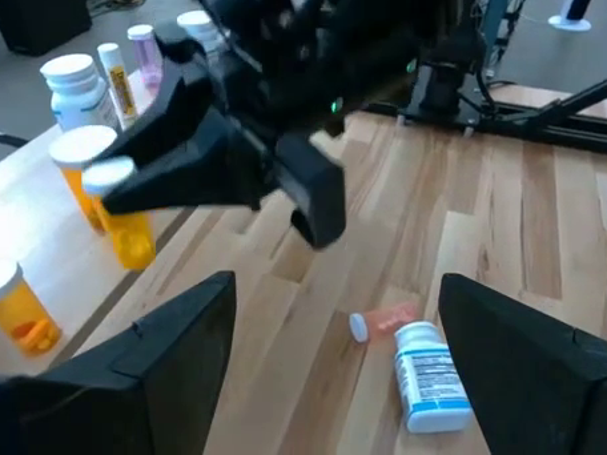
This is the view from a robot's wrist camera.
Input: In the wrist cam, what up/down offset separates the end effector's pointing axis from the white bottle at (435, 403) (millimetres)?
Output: down by 192 mm
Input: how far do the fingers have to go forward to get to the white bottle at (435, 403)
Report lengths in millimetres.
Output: 166 mm
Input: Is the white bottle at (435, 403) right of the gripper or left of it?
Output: right
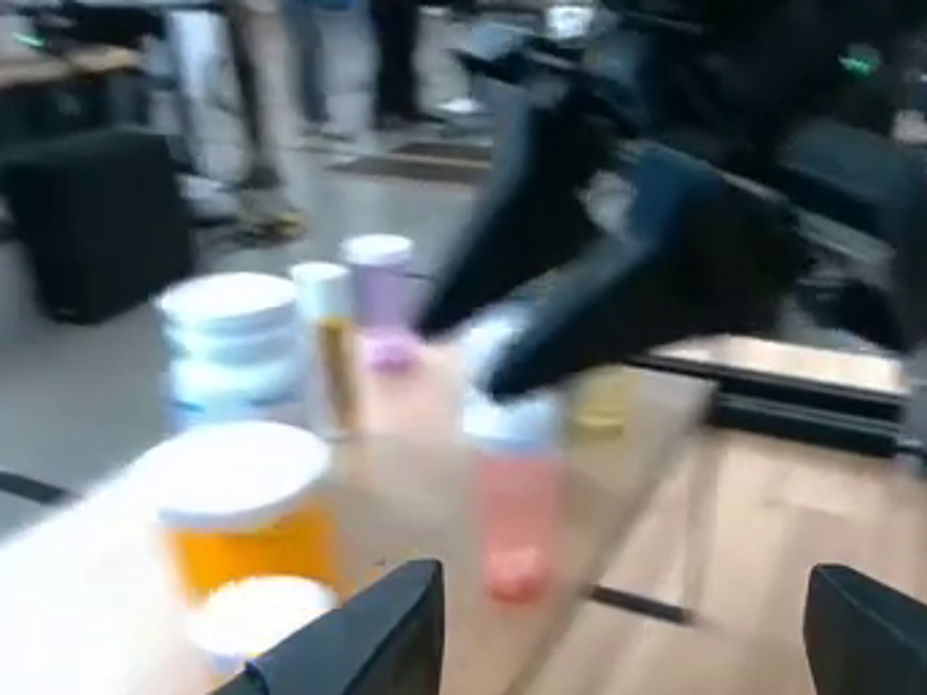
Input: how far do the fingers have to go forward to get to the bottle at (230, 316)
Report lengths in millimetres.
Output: 180 mm
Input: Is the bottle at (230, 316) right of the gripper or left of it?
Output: left
